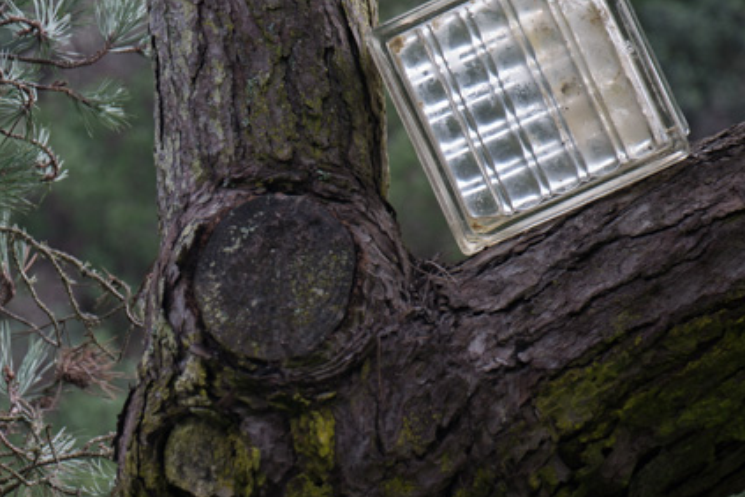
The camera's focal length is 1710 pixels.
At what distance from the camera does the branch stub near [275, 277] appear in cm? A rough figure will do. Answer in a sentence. The image puts the branch stub near [275, 277] at a depth of 126 cm.
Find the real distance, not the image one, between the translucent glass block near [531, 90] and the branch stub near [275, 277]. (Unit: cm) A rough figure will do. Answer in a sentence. In the real scene, the translucent glass block near [531, 90] and the branch stub near [275, 277] are separated by 25 cm, point to point.
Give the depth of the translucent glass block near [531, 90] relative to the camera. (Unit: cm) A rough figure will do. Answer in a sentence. Relative to the camera, the translucent glass block near [531, 90] sits at a depth of 132 cm.
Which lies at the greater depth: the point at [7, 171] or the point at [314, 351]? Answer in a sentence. Comparing the point at [314, 351] and the point at [7, 171], the more distant object is the point at [7, 171].
